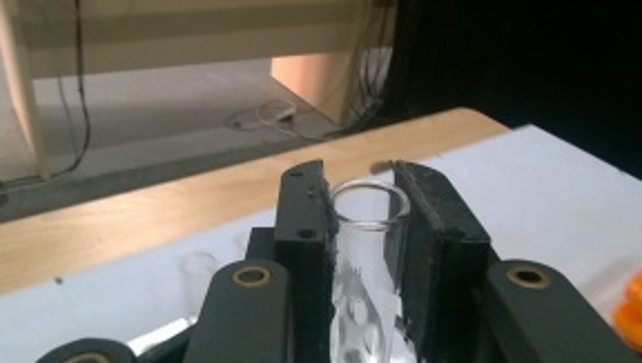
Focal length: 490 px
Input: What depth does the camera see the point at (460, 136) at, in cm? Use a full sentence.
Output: Looking through the camera, the point at (460, 136) is about 64.5 cm away.
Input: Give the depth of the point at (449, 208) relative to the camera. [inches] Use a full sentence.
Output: The distance from the camera to the point at (449, 208) is 3.5 in.
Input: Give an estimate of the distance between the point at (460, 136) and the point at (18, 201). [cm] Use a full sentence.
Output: Measured point to point, the point at (460, 136) and the point at (18, 201) are 132.3 cm apart.
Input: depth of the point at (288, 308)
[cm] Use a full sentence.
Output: The camera sees the point at (288, 308) at a depth of 6.7 cm.
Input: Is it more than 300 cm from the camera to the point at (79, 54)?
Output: no
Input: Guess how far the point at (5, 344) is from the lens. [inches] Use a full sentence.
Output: Measured from the camera, the point at (5, 344) is 10.9 in away.
